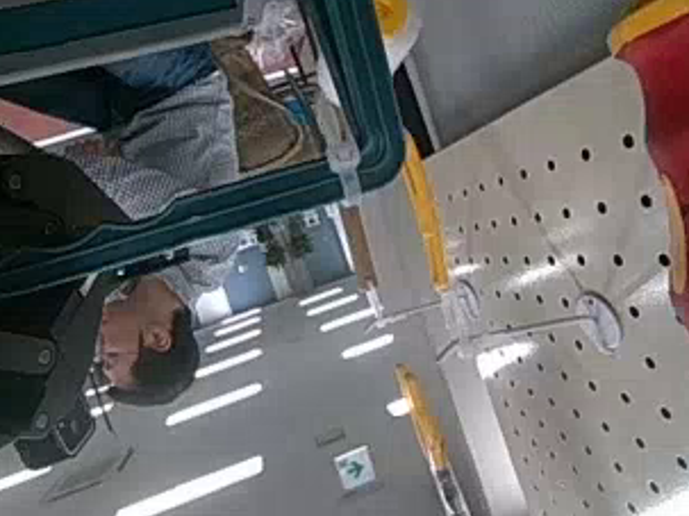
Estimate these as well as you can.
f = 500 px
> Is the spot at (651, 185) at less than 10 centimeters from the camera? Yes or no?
No
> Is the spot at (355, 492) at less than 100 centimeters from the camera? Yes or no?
No
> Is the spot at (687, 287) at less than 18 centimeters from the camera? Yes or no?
Yes
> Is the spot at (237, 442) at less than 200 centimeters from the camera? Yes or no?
No
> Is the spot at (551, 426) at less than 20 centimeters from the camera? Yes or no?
No
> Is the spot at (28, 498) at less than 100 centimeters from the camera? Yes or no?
No
